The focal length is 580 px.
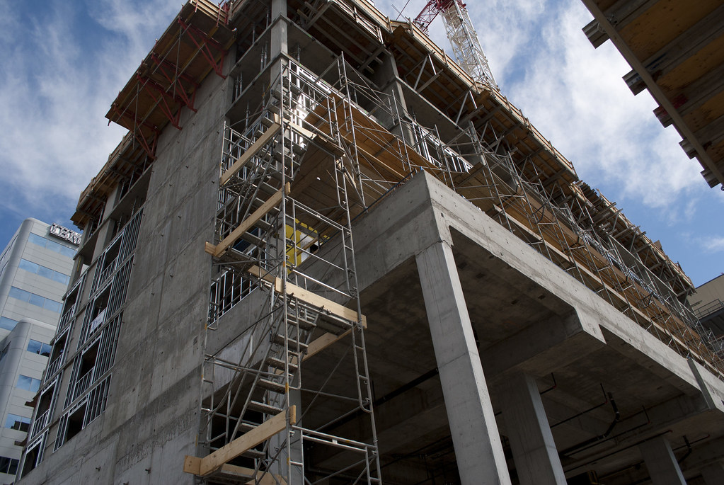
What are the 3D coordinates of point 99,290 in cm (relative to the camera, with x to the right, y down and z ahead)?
(-1245, 228, 2747)

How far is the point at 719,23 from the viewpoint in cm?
678

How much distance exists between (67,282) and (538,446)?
69.7m

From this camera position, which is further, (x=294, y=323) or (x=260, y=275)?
(x=260, y=275)

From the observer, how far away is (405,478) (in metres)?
21.4

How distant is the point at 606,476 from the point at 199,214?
21.0 m

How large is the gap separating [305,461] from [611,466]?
1338 centimetres

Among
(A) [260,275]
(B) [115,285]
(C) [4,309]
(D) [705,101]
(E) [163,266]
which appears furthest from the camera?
(C) [4,309]

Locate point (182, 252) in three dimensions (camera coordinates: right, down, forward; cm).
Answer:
(-630, 35, 2038)

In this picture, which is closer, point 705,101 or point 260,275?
point 705,101

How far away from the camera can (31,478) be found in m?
23.5

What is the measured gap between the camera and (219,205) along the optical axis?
1911 centimetres

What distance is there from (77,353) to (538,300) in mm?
21535

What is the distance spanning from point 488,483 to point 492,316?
6.31 metres

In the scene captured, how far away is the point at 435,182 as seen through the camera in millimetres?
12797

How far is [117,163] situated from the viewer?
3119cm

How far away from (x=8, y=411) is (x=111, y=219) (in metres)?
35.8

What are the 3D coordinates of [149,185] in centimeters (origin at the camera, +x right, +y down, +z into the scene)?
(-1001, -270, 2730)

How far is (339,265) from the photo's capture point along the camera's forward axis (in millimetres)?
13711

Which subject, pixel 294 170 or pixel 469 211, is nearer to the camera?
pixel 469 211

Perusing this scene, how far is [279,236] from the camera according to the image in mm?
14852

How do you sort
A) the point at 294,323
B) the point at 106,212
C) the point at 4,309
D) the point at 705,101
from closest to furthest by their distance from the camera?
the point at 705,101 < the point at 294,323 < the point at 106,212 < the point at 4,309

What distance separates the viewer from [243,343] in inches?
593
